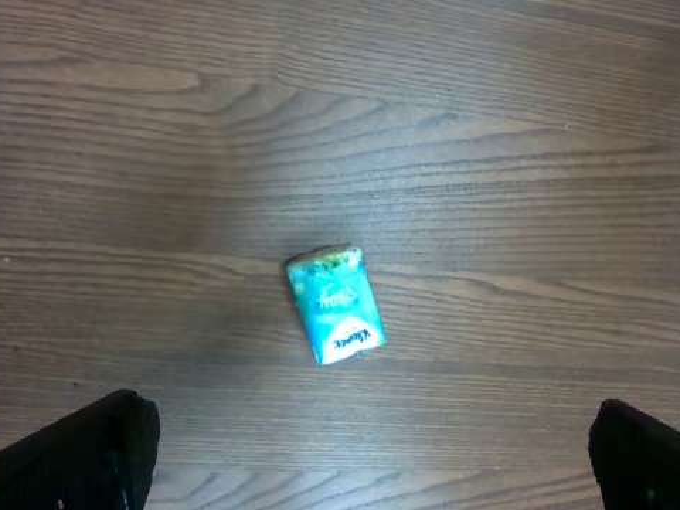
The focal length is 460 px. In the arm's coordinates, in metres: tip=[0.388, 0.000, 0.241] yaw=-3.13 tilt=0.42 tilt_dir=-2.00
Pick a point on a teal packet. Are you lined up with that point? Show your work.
Teal packet: at (326, 274)
Going straight down, the gripper lands at: (308, 283)
Gap right in the picture ≈ 0.012 m
Gap up in the picture ≈ 0.006 m
Picture right, in the arm's axes = (cos(yaw), sin(yaw)) = (cos(-3.13), sin(-3.13)) = (-1.000, -0.012)
Picture up, in the arm's axes = (-sin(yaw), cos(yaw)) = (0.012, -1.000)
Move = gap right × picture right + gap up × picture up = 0.012 × (-1.000, -0.012) + 0.006 × (0.012, -1.000) = (-0.012, -0.006) m
New position = tip + move = (0.388, 0.000) + (-0.012, -0.006) = (0.376, -0.006) m
Distance to move = √((-0.012)² + (-0.006)²) = 0.013 m
Lined up (within 0.02 m)? 0.013 < 0.02, so yes
